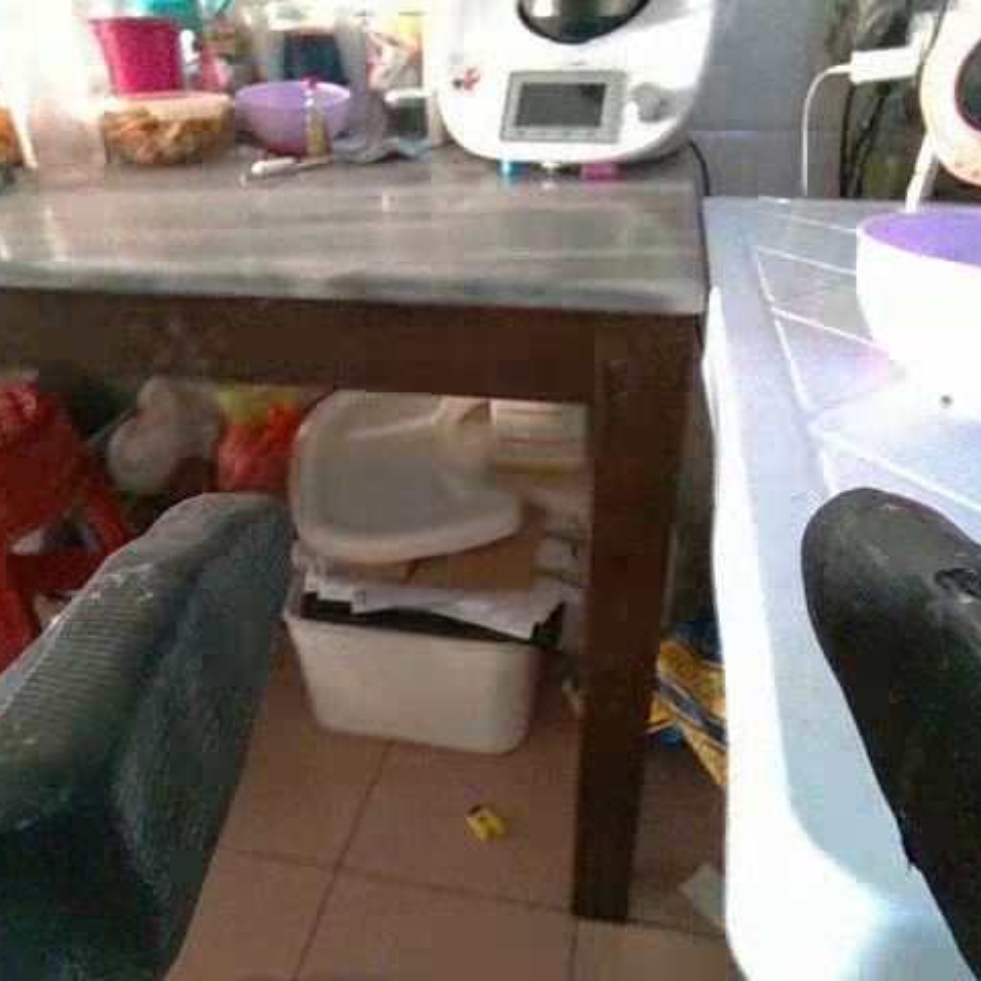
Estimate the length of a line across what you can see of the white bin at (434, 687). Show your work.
Physical span ≈ 30.3 cm
Edges: (299, 657), (532, 710)
Span in the image = √((532 − 299)² + (710 − 657)²) = 239 px
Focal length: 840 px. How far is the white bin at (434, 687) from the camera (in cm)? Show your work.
Depth = focal length × physical span ÷ span in the image = 840 × 30.3 ÷ 239 = 106.5 cm
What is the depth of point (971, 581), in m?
0.074
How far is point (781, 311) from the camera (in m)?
0.461
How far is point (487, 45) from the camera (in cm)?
88.2
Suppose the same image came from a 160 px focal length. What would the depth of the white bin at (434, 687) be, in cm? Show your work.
Depth = focal length × physical span ÷ span in the image = 160 × 30.3 ÷ 239 = 20.3 cm
